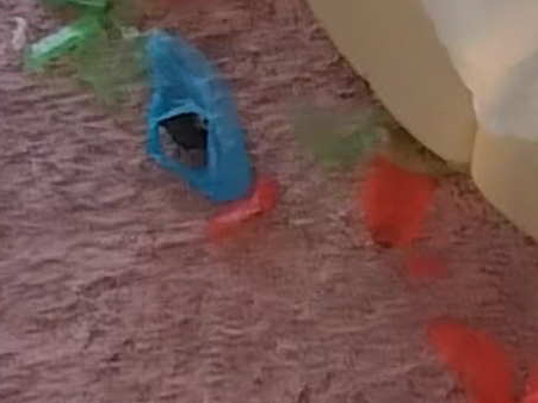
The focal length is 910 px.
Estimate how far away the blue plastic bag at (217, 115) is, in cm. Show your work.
Opposite edges: (168, 31), (213, 202)
True span: about 24.5 cm
Span in pixels = sqrt((213 - 168)^2 + (202 - 31)^2) = 177 px
Distance = focal length * true span / span in pixels = 910 * 24.5 / 177 = 126.0 cm
